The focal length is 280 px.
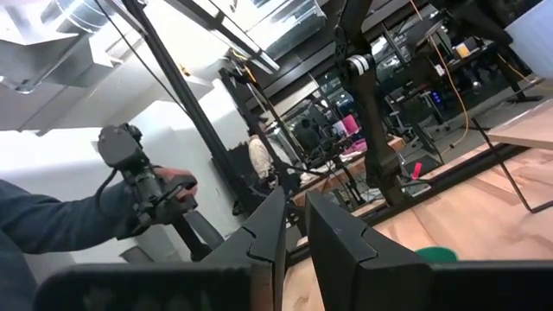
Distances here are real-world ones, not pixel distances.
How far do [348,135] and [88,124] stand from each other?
382.1cm

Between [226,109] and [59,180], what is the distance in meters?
2.445

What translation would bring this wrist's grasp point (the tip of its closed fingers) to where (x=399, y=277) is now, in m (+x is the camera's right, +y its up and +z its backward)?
(0.010, -0.002, 0.063)

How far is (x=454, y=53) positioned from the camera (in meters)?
4.030

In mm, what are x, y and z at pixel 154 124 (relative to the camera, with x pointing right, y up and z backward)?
(-1936, 469, -4497)

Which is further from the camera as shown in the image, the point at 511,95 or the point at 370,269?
the point at 511,95

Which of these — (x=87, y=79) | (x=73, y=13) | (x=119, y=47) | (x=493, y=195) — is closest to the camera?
(x=493, y=195)

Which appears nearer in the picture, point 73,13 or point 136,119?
point 73,13

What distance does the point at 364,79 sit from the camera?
0.628 meters

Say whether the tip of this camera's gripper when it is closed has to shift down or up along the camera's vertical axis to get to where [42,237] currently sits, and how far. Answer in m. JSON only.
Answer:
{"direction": "down", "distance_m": 0.133}

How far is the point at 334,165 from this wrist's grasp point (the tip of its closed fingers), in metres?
1.891

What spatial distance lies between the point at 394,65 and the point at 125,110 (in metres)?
4.197

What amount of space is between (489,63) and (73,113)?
583.4cm

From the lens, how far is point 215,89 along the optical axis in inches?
182.31

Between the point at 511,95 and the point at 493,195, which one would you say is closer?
the point at 493,195

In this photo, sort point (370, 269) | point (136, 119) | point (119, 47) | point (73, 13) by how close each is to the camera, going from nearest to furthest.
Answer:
1. point (370, 269)
2. point (73, 13)
3. point (119, 47)
4. point (136, 119)

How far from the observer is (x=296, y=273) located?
2.426 feet

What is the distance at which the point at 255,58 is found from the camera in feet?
12.685

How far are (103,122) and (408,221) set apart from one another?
467.1 centimetres

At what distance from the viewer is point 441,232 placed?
53.7cm

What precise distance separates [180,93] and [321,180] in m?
1.293

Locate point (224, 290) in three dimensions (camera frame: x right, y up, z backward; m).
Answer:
(-0.007, -0.017, -0.036)

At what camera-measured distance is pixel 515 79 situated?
4007 millimetres

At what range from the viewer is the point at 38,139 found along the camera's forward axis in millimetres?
3554

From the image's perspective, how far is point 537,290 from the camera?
3.6cm

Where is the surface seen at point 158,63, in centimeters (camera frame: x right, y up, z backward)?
(-35.1, 27.3, -84.5)

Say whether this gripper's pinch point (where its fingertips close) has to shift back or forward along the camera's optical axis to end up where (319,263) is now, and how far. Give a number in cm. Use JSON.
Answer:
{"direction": "back", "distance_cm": 2.0}
